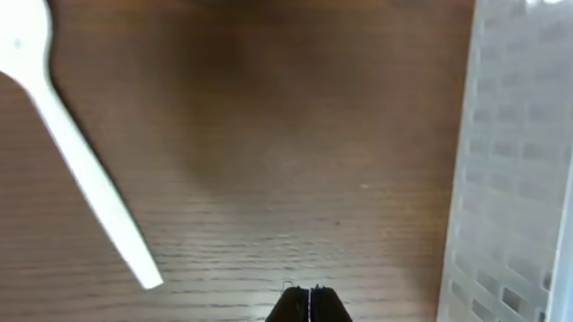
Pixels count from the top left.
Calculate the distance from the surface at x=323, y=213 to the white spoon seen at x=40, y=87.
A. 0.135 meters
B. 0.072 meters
A.
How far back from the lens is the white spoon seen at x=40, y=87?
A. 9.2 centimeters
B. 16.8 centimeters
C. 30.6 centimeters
B.
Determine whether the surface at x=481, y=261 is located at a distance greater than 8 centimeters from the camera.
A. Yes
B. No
A.
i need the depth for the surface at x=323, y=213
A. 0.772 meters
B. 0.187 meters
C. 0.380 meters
B.
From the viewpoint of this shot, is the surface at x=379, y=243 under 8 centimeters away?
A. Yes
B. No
B.
